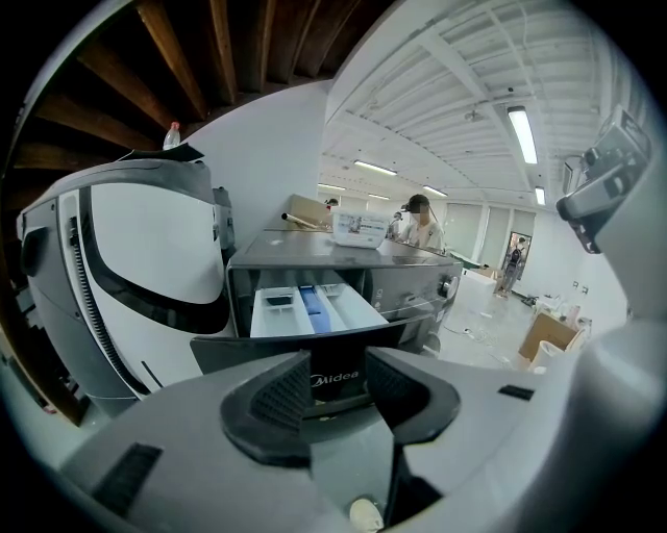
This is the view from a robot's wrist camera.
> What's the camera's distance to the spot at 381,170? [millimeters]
Approximately 3368 millimeters.
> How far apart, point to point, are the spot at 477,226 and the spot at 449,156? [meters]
Approximately 3.164 meters.
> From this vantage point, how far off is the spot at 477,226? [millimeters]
I'd estimate 4117 millimeters.
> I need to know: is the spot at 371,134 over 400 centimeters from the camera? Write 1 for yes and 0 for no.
0
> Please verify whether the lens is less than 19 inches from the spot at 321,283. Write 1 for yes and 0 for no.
1
